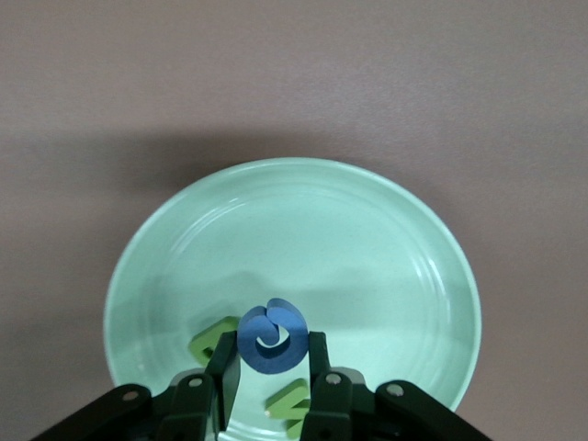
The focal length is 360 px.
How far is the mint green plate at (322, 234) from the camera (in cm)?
18.2
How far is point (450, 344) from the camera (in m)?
0.197
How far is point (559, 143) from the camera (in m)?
0.190
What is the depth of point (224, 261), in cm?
19.8
